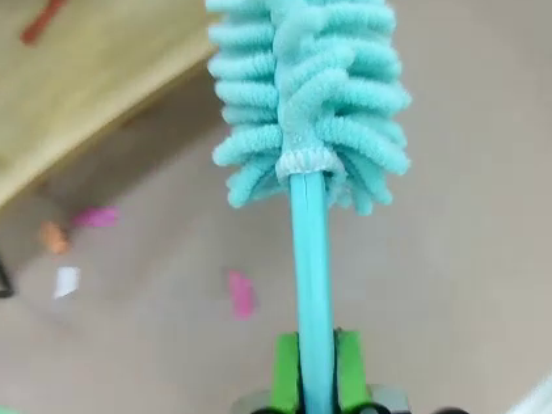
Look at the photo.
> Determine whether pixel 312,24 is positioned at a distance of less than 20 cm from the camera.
yes
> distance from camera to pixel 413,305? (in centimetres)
about 43.7 cm
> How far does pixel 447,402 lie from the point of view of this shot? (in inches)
about 16.5 in
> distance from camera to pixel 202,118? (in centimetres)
about 47.2 cm
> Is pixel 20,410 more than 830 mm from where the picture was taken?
no
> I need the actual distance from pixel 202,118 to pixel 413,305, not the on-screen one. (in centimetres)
about 27.8 cm
